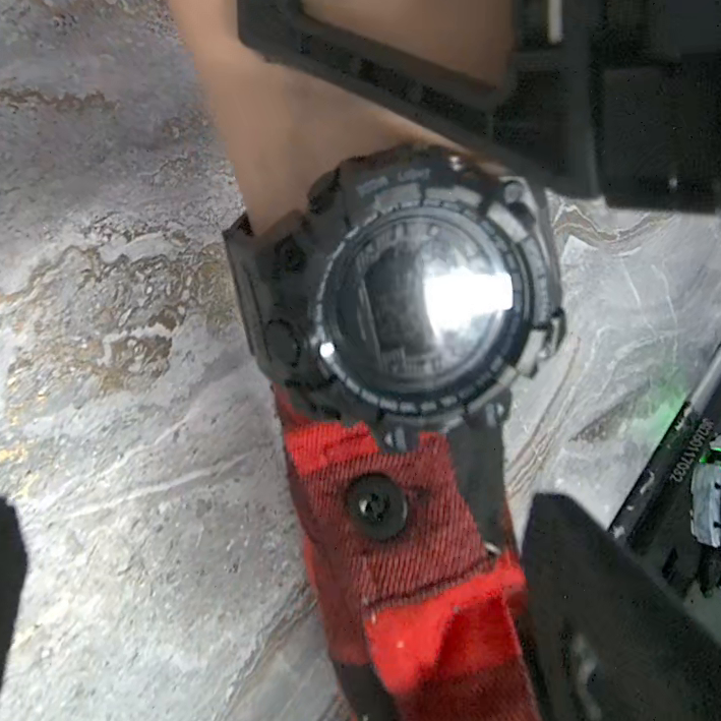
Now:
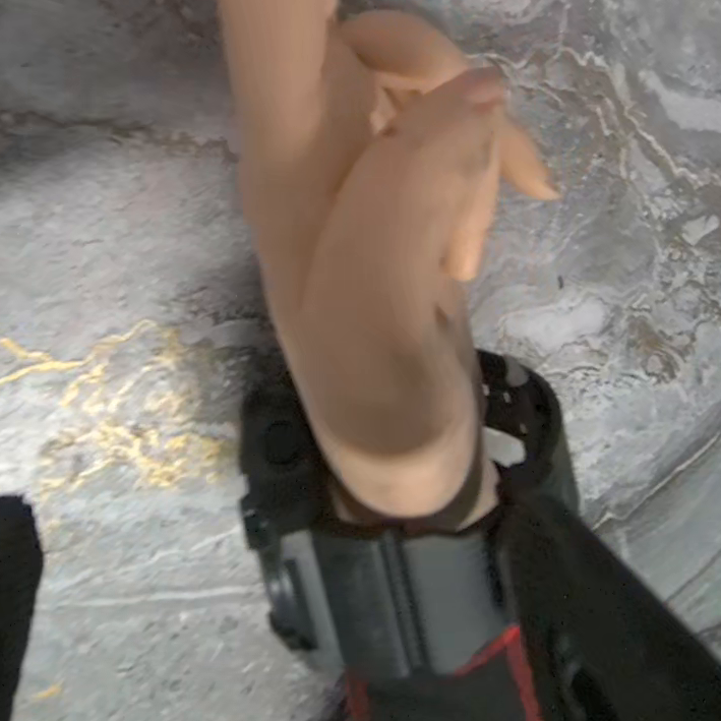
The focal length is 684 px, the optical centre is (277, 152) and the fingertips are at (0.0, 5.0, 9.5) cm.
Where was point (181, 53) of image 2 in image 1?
[51, 32]
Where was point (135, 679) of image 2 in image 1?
[134, 580]
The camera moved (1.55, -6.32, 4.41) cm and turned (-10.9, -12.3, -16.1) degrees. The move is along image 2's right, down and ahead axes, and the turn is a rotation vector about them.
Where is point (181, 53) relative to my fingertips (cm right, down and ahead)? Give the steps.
Same point in image 1: (51, 32)
Lens distortion: small
With the camera's turn undone = (51, 32) rotated by (10.9, 12.3, 16.1) degrees = (256, -139)
Shift in y = -139 − 53 = -192 px
Pixels from centre = -139 − 152 = -291 px
Depth = (focal length × move down − pixels from centre × move ahead) / shift = (684 × (-6.32) − (-291) × 4.41) / (-192) = (-4322.88 − (-1283.31)) / (-192) = -3039.57 / (-192) = 15.8 cm
Right of the camera ≈ -2.2 cm
Down from the camera ≈ -2.1 cm
Offset = (right, down, depth) − fingertips = (-2.2, -2.1, 15.8) − (0.0, 5.0, 9.5) = (-2.2, -7.1, 6.3) cm
Between the fingers? no
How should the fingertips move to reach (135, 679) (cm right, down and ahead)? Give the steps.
Same point in image 1: (134, 580)
Lens distortion: small
With the camera's turn undone = (134, 580) rotated by (10.9, 12.3, 16.1) degrees = (205, 378)
Shift in y = 378 − 679 = -301 px
Pixels from centre = 378 − 152 = 226 px
Depth = (focal length × move down − pixels from centre × move ahead) / shift = (684 × (-6.32) − 226 × 4.41) / (-301) = (-4322.88 − 996.66) / (-301) = -5319.54 / (-301) = 17.7 cm
Right of the camera ≈ -3.7 cm
Down from the camera ≈ 12.8 cm
Offset = (right, down, depth) − fingertips = (-3.7, 12.8, 17.7) − (0.0, 5.0, 9.5) = (-3.7, 7.8, 8.2) cm
Between the fingers? no
